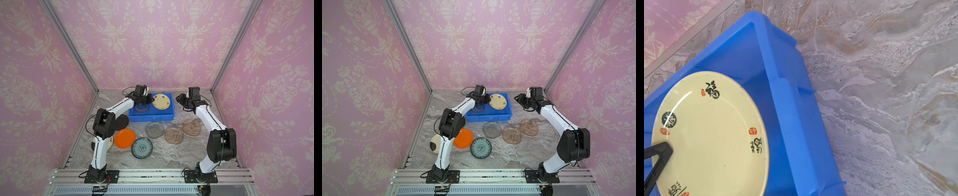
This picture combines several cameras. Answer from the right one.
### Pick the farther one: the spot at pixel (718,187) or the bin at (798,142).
The spot at pixel (718,187).

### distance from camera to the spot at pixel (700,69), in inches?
About 11.1 in.

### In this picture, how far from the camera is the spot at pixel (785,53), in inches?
About 10.5 in.

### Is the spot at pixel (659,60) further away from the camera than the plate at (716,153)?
Yes.

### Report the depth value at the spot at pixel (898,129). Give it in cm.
About 25.7 cm.

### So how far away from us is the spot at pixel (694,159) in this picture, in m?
About 0.260 m.

